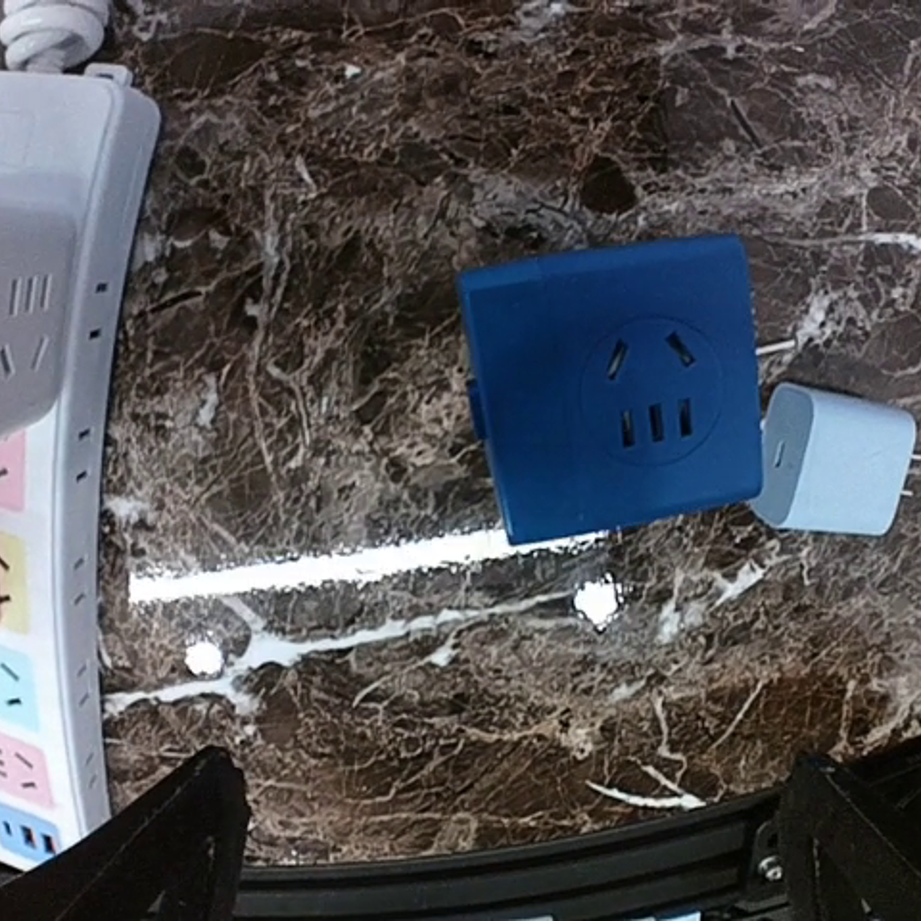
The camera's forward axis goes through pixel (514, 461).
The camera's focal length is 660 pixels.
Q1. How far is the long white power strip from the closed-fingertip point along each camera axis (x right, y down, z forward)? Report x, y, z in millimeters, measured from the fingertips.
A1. (-124, -133, 28)

